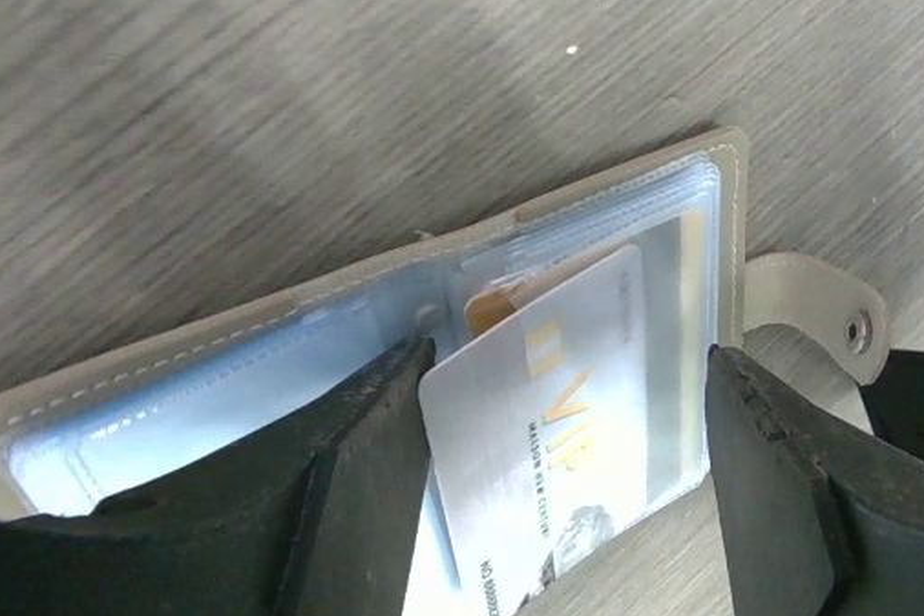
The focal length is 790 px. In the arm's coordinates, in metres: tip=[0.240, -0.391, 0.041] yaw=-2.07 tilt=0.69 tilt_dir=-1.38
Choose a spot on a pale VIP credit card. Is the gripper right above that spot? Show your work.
Pale VIP credit card: at (534, 393)
Where the gripper would land: (529, 322)
Gap right in the image ≈ 0.001 m
Gap up in the image ≈ -0.018 m
Image right, in the arm's axes = (cos(yaw), sin(yaw)) = (cos(-2.07), sin(-2.07)) = (-0.479, -0.878)
Image up, in the arm's axes = (-sin(yaw), cos(yaw)) = (0.878, -0.479)
Move = gap right * image right + gap up * image up = 0.001 * (-0.479, -0.878) + (-0.018) * (0.878, -0.479) = (-0.016, 0.008) m
New position = tip + move = (0.240, -0.391) + (-0.016, 0.008) = (0.224, -0.383) m
Length of the move = sqrt((-0.016)^2 + 0.008^2) = 0.018 m
Lined up (within 0.02 m)? 0.018 < 0.02, so yes
